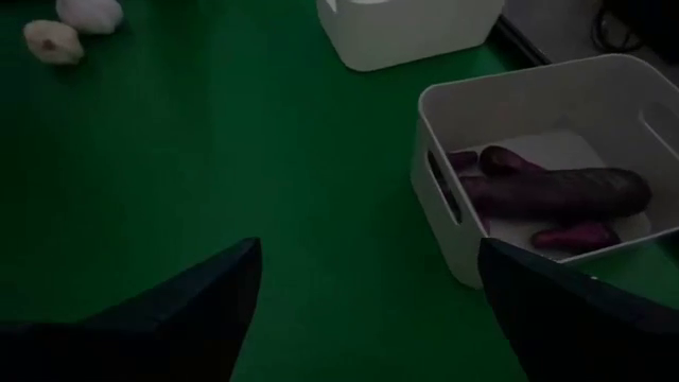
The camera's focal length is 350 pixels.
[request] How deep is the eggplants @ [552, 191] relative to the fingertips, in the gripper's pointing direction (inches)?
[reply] 5.7
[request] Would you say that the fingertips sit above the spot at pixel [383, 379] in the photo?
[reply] yes
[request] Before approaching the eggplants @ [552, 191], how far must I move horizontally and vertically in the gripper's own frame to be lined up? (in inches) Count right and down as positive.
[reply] [+5.7, +1.3]
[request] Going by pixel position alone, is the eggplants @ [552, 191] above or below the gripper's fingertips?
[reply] above
